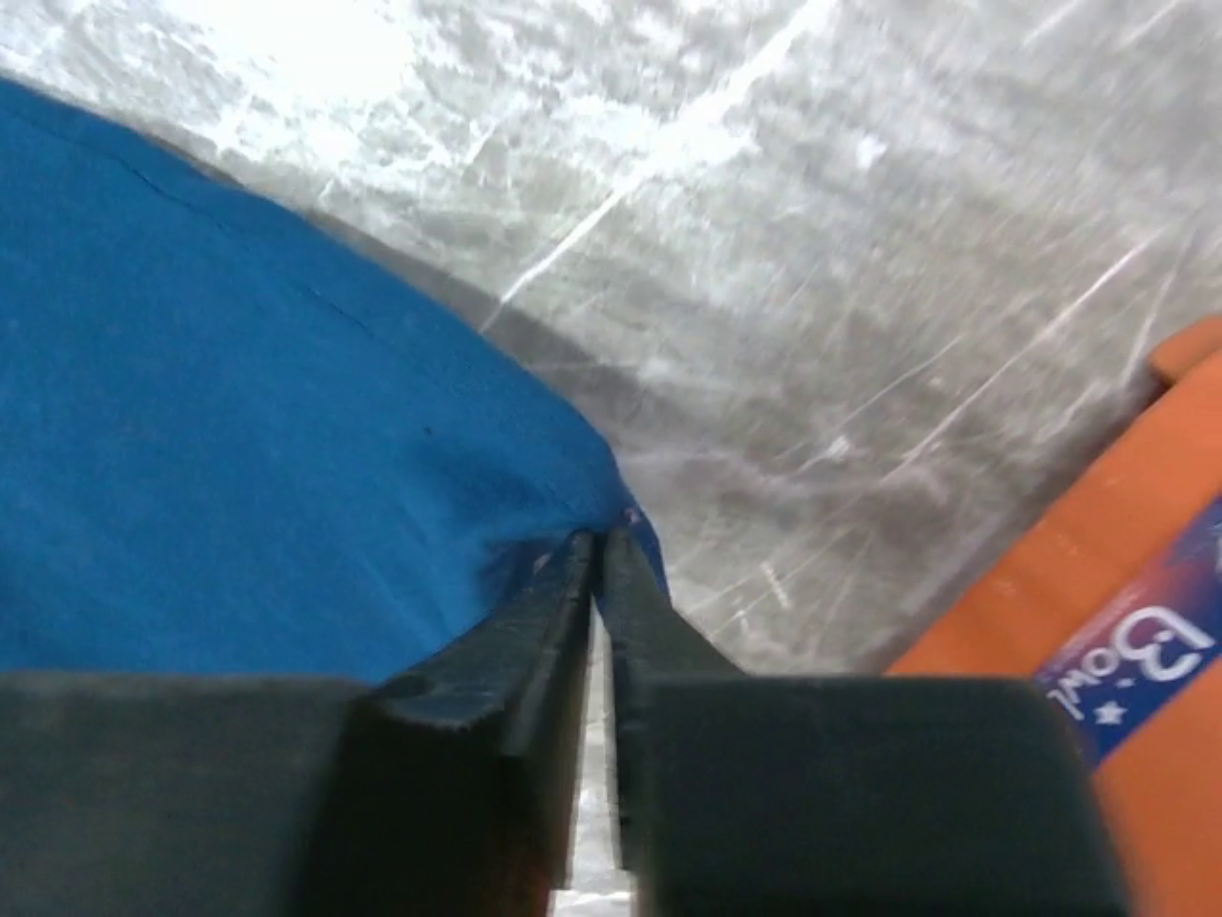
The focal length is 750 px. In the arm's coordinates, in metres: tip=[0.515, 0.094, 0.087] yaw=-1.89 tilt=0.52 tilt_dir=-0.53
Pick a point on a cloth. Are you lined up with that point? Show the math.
Cloth: at (273, 467)
Where the gripper would land: (581, 431)
Gap right in the image ≈ -0.084 m
Gap up in the image ≈ -0.005 m
Image right, in the arm's axes = (cos(yaw), sin(yaw)) = (cos(-1.89), sin(-1.89)) = (-0.314, -0.949)
Image up, in the arm's axes = (-sin(yaw), cos(yaw)) = (0.949, -0.314)
Move = gap right × image right + gap up × image up = -0.084 × (-0.314, -0.949) + (-0.005) × (0.949, -0.314) = (0.022, 0.081) m
Goal = tip + move = (0.515, 0.094) + (0.022, 0.081) = (0.537, 0.175) m
Distance to move = √(0.022² + 0.081²) = 0.084 m
Lined up (within 0.02 m)? 0.084 ≥ 0.02, so no
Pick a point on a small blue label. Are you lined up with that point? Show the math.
Small blue label: at (1152, 640)
Where the gripper would land: (581, 431)
Gap right in the image ≈ 0.121 m
Gap up in the image ≈ -0.028 m
Image right, in the arm's axes = (cos(yaw), sin(yaw)) = (cos(-1.89), sin(-1.89)) = (-0.314, -0.949)
Image up, in the arm's axes = (-sin(yaw), cos(yaw)) = (0.949, -0.314)
Move = gap right × image right + gap up × image up = 0.121 × (-0.314, -0.949) + (-0.028) × (0.949, -0.314) = (-0.065, -0.106) m
Goal = tip + move = (0.515, 0.094) + (-0.065, -0.106) = (0.450, -0.012) m
Distance to move = √((-0.065)² + (-0.106)²) = 0.124 m
Lined up (within 0.02 m)? 0.124 ≥ 0.02, so no
